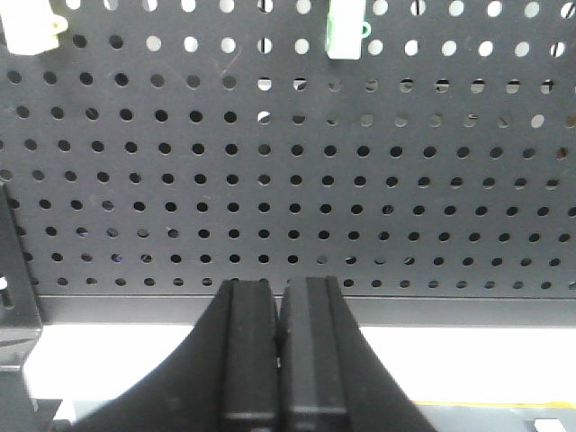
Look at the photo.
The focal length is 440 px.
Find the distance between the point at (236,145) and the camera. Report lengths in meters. 0.21 meters
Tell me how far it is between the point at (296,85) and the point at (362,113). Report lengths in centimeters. 3 centimeters
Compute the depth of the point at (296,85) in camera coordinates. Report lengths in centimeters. 20 centimeters
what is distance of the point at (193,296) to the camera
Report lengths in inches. 10 inches
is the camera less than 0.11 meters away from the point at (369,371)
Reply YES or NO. YES
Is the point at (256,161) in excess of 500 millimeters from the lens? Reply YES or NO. NO
